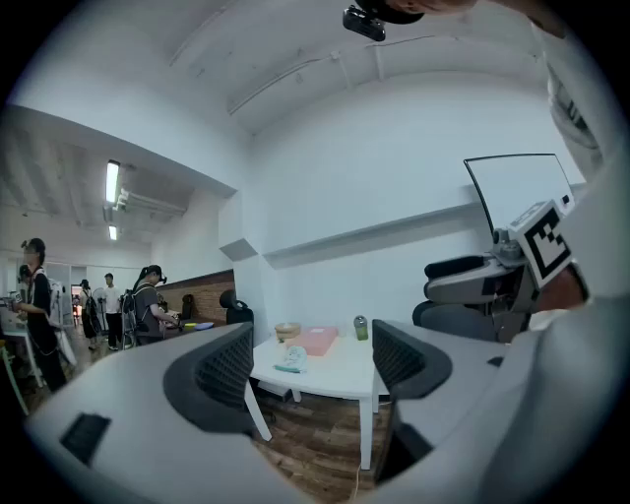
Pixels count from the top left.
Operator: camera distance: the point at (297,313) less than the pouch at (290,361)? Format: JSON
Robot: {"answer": false}
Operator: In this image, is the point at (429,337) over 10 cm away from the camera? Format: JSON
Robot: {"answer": false}
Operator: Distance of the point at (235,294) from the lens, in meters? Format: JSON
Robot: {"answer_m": 1.50}
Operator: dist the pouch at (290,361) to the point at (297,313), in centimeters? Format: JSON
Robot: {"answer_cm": 63}
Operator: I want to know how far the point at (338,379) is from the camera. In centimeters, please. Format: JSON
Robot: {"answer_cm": 51}
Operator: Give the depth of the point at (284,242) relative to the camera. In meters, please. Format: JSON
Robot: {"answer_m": 1.22}
